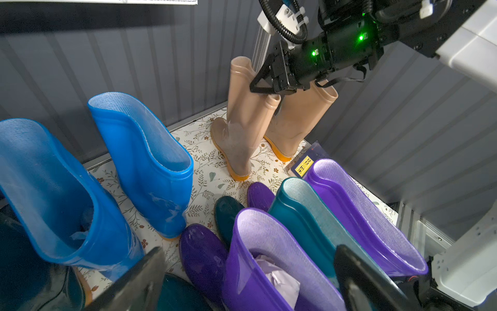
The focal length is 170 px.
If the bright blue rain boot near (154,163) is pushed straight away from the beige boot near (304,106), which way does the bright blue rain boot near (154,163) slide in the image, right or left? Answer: Left
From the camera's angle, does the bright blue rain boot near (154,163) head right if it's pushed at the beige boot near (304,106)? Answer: Yes
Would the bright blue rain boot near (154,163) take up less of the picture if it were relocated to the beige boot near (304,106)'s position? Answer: Yes
